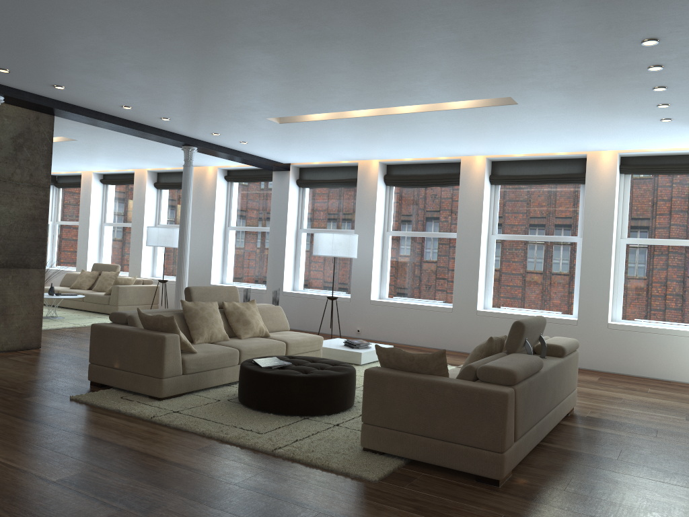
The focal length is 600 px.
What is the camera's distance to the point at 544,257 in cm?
893

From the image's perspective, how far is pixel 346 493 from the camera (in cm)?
342

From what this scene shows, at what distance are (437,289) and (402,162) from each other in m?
2.19

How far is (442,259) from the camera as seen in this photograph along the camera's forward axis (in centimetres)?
975

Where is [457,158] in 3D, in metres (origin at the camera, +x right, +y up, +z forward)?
(1.77, 1.56, 9.32)

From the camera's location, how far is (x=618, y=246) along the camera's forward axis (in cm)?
841

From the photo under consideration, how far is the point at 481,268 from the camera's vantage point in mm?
9159

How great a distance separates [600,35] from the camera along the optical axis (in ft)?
13.6

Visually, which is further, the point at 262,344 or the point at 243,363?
the point at 262,344

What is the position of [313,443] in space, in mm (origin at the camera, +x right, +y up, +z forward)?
(-217, -1312, 4222)

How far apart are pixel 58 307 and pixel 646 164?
426 inches

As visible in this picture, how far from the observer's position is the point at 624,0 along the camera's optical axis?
361cm

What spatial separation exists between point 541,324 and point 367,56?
2670 millimetres

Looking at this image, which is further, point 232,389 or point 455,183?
point 455,183

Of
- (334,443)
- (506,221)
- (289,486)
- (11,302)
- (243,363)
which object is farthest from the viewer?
(506,221)

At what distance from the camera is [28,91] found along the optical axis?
665 cm

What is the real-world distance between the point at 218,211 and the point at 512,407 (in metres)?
9.18

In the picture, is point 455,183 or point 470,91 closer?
point 470,91

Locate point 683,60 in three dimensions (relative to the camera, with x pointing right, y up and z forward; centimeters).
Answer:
(259, 151, 455)

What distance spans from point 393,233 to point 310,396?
5.64 meters

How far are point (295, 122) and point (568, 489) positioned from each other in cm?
528

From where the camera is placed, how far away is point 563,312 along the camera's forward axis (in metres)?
8.76

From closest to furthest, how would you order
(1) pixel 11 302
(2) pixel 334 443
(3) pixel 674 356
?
(2) pixel 334 443
(1) pixel 11 302
(3) pixel 674 356
